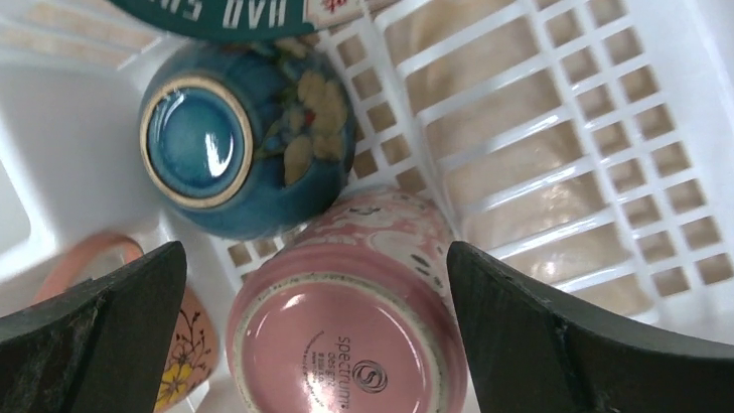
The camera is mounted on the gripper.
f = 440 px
Suppose the peach flowered mug seen at <193, 353> was accidentally set down in the pink cup seen at <347, 353>'s spot. To return it, should it go right or left in this view?
left
If a scanner moves across this frame left to right, which of the pink cup seen at <347, 353> or the peach flowered mug seen at <193, 353> gets scanned earlier?
the peach flowered mug
Suppose you trimmed away the right half of the picture. Would most of the dish rack seen at <33, 61> remain?
yes
